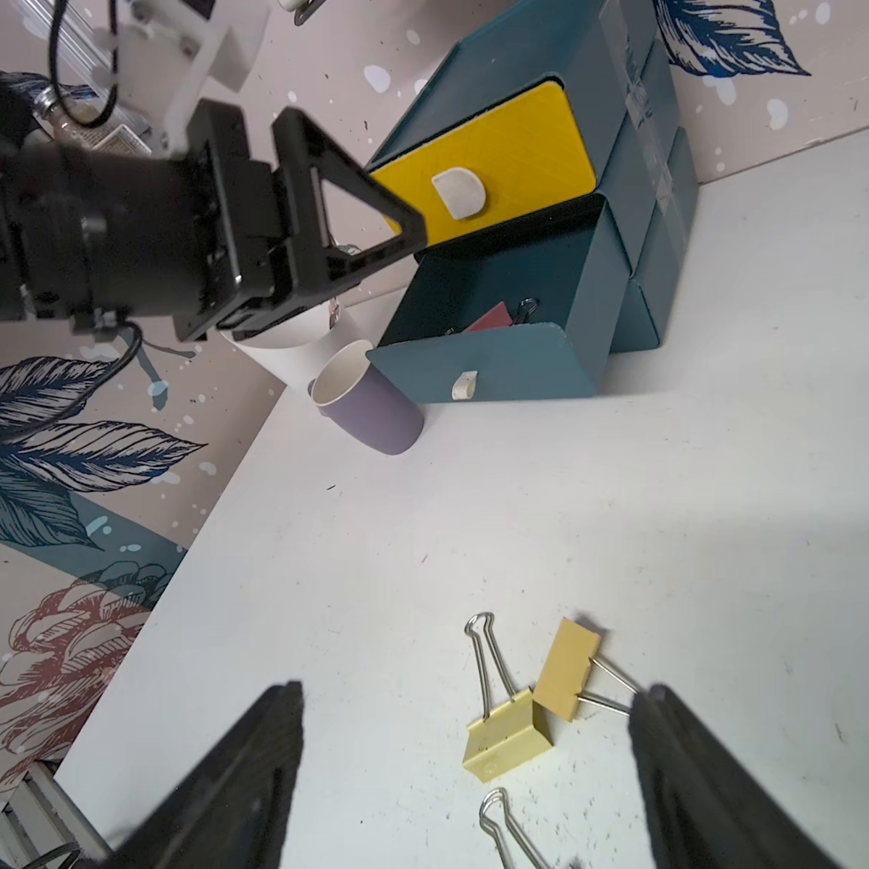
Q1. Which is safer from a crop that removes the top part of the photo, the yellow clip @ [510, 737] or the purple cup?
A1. the yellow clip

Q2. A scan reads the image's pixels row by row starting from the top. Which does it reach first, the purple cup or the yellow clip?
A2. the purple cup

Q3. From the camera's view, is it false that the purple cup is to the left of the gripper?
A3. no

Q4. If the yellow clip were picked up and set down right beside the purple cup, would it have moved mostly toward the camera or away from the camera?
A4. away from the camera

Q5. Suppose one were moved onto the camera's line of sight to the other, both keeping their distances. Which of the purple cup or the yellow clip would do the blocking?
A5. the yellow clip

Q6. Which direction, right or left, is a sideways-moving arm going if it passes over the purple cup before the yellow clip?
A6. right

